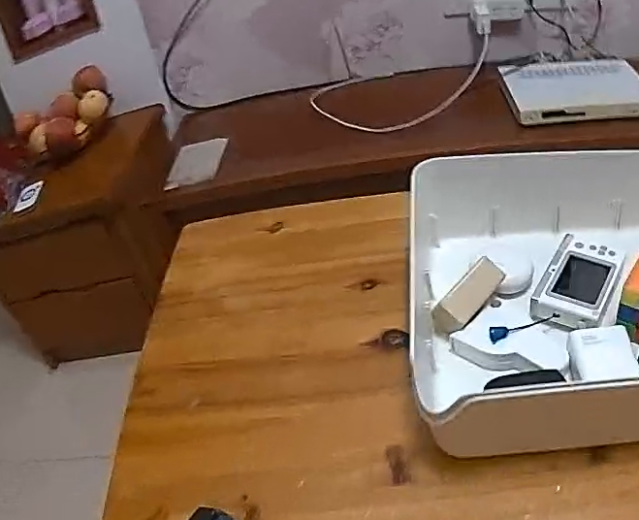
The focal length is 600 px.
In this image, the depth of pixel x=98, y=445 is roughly 128.5 cm.
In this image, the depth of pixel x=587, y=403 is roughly 30.6 cm.
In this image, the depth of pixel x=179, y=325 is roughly 53.1 cm.
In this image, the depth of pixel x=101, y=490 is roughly 119.2 cm.
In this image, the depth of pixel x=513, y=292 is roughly 45.7 cm.
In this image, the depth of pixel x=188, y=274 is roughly 58.1 cm.
